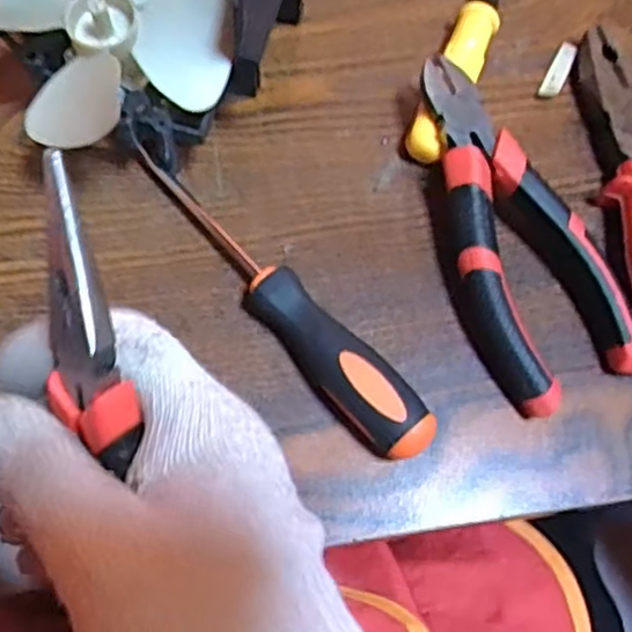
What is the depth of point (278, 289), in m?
0.30
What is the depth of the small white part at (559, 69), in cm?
36.9
